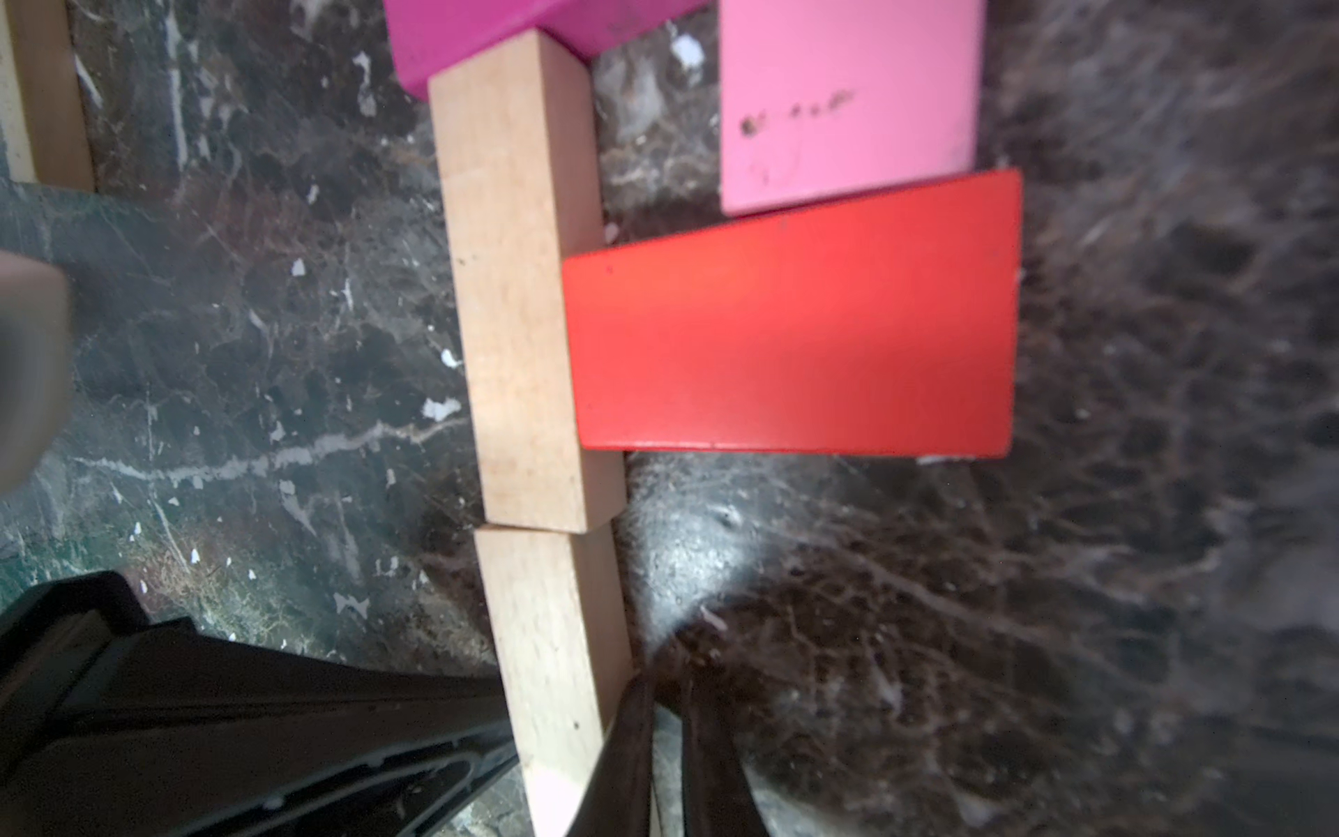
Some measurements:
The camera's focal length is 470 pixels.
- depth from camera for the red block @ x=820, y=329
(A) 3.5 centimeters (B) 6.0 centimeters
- B
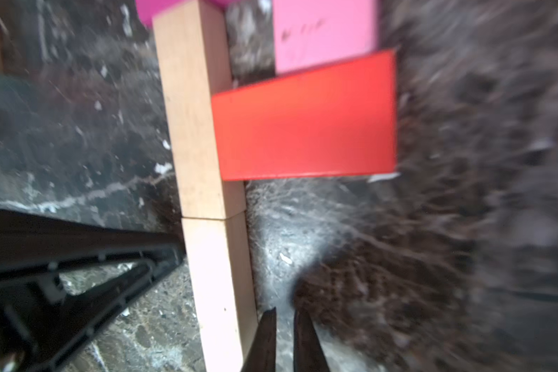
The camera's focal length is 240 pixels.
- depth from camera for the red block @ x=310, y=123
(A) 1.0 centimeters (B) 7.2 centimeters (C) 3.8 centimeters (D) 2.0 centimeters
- B
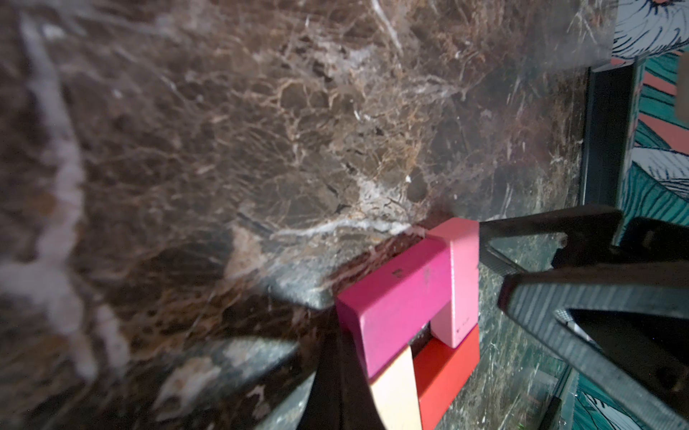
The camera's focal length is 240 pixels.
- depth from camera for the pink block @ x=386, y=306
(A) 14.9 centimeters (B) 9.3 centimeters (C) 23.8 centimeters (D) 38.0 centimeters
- B
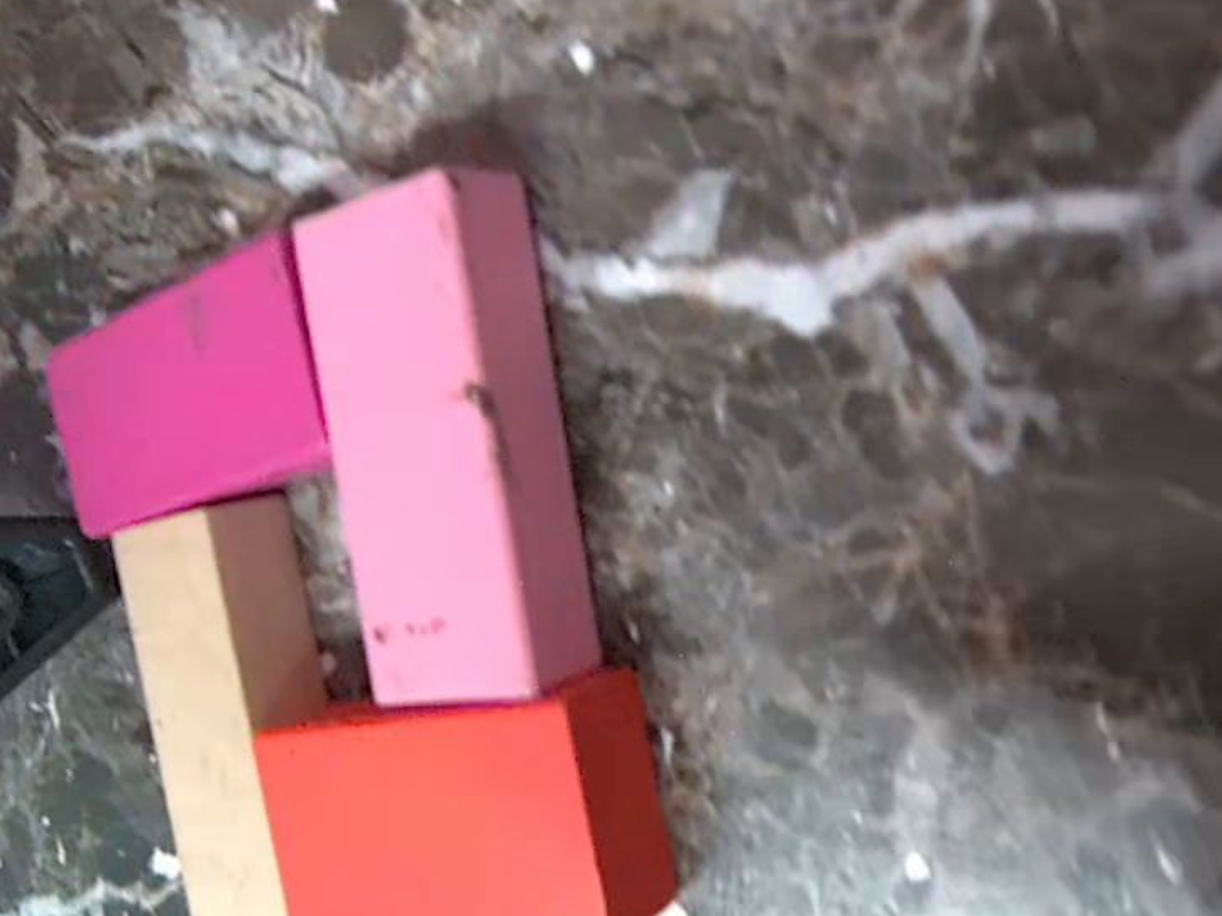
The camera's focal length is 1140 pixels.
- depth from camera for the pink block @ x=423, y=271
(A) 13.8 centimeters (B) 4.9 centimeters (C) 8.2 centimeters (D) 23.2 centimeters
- A
